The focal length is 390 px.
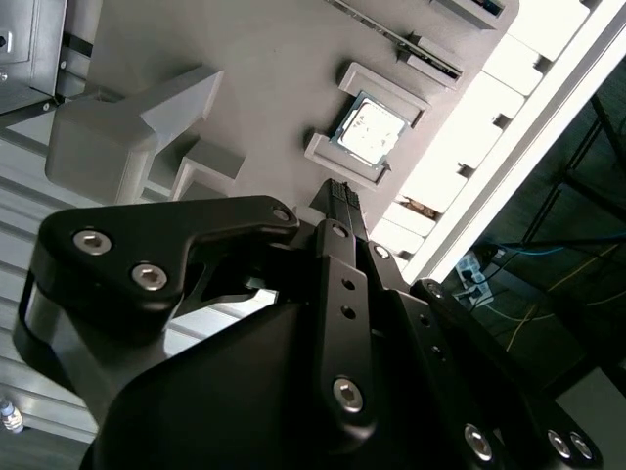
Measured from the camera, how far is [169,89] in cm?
17.2

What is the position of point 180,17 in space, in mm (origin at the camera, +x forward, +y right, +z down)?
(226, -78, -127)

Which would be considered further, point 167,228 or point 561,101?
point 561,101

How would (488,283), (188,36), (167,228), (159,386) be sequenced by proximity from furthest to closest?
(488,283)
(188,36)
(167,228)
(159,386)

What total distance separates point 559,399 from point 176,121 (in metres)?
1.882

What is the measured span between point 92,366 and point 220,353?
0.84 inches

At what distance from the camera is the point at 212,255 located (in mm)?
97

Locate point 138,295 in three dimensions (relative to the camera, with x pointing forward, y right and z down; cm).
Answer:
(6.7, -3.0, 1.1)

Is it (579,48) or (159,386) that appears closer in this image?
(159,386)

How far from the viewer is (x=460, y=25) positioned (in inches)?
8.94

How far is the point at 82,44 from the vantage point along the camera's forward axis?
23.8 cm

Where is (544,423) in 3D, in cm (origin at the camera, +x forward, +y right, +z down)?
(8.2, 5.0, 4.1)

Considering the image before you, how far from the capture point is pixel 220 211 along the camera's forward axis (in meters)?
0.104

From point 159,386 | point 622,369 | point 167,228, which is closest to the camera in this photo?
point 159,386

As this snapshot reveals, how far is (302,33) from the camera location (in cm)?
23.0

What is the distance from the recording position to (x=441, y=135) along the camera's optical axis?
0.266 metres

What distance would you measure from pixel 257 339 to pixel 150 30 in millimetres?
225

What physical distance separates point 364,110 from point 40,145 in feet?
0.745

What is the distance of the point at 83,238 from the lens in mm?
73

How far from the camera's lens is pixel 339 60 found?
0.777ft

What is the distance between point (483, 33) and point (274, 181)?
0.160 m

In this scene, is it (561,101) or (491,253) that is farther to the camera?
(491,253)
